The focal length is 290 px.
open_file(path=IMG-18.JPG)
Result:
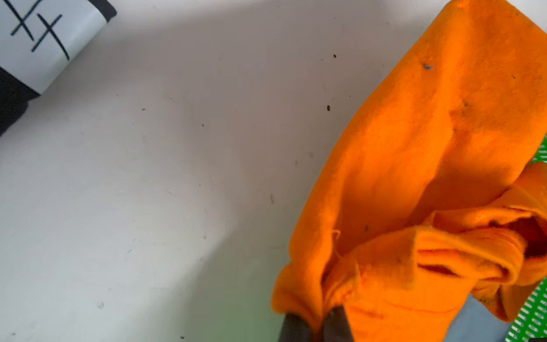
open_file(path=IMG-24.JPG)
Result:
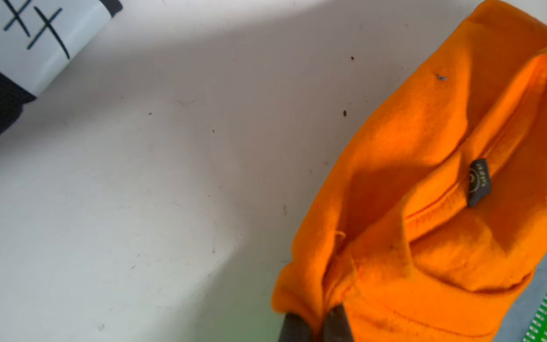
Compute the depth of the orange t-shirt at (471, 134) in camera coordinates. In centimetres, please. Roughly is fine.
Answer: Around 13cm
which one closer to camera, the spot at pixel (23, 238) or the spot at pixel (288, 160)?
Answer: The spot at pixel (23, 238)
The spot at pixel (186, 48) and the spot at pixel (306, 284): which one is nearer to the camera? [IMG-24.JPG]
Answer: The spot at pixel (306, 284)
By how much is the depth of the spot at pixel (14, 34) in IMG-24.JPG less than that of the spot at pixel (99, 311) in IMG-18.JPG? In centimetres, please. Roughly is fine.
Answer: 6cm
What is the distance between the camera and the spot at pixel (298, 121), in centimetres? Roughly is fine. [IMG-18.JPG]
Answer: Around 22cm
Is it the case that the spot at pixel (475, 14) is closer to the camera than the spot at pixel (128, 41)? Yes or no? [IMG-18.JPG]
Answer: Yes
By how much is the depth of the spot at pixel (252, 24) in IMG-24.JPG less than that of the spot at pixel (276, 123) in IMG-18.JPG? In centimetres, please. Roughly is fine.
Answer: 4cm
